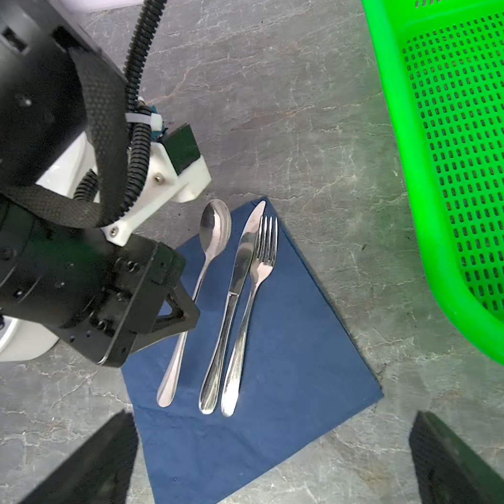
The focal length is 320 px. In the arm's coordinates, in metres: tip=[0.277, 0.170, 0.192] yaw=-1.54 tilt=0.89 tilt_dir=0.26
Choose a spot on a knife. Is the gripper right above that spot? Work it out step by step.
Knife: at (246, 242)
Going straight down, the gripper lands at: (329, 404)
Offset right in the picture ≈ -0.070 m
Offset up in the picture ≈ 0.136 m
Picture right, in the arm's axes = (cos(yaw), sin(yaw)) = (cos(-1.54), sin(-1.54)) = (0.031, -1.000)
Picture up, in the arm's axes = (-sin(yaw), cos(yaw)) = (1.000, 0.031)
Move = offset right · picture right + offset up · picture up = -0.070 · (0.031, -1.000) + 0.136 · (1.000, 0.031) = (0.134, 0.074) m
Goal = tip + move = (0.277, 0.170) + (0.134, 0.074) = (0.411, 0.244) m
Distance to move = √(0.134² + 0.074²) = 0.153 m
Lined up (within 0.02 m)? 0.153 ≥ 0.02, so no
